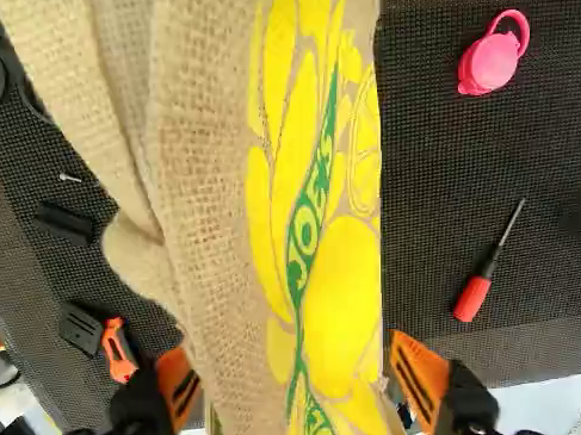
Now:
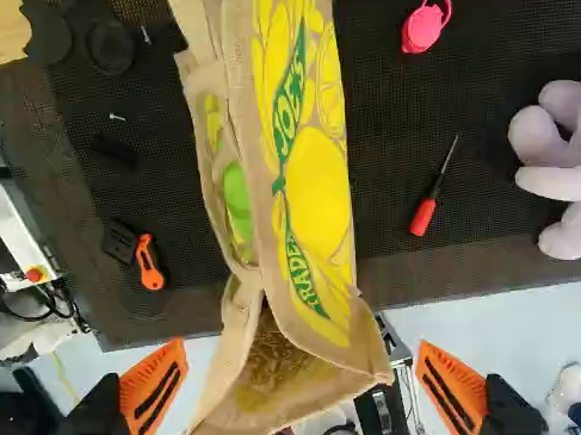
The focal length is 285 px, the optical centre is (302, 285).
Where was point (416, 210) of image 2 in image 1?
[464, 289]
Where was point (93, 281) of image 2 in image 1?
[52, 369]
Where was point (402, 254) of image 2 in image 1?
[442, 339]
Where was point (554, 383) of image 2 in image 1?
[576, 420]
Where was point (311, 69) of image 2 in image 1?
[343, 137]
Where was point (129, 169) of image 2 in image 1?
[89, 242]
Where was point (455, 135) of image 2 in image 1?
[519, 200]
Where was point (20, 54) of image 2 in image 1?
out of view
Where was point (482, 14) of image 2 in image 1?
[567, 46]
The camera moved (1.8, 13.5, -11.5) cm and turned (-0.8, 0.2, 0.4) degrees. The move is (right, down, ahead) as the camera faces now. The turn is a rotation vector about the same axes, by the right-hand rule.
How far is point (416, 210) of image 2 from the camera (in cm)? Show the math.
Match in image 1: (464, 289)
Lens distortion: small
Corrected for the turn = (464, 289) rotated by (0.8, -0.2, -0.4) degrees = (463, 284)
Disparity in y = 284 − 210 = 74 px
Pixels from centre = 284 − 285 = -1 px
Depth = (focal length × move down − pixels from centre × move ahead) / disparity = (285 × 13.5 − (-1) × (-11.5)) / 74 = (3847.5 − 11.5) / 74 = 3836 / 74 = 51.8 cm
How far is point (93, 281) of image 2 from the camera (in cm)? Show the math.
Match in image 1: (52, 369)
Lens distortion: small
Corrected for the turn = (52, 369) rotated by (0.8, -0.2, -0.4) degrees = (52, 367)
Disparity in y = 367 − 281 = 86 px
Pixels from centre = 367 − 285 = 82 px
Depth = (focal length × move down − pixels from centre × move ahead) / disparity = (285 × 13.5 − 82 × (-11.5)) / 86 = (3847.5 − (-943)) / 86 = 4790.5 / 86 = 55.7 cm
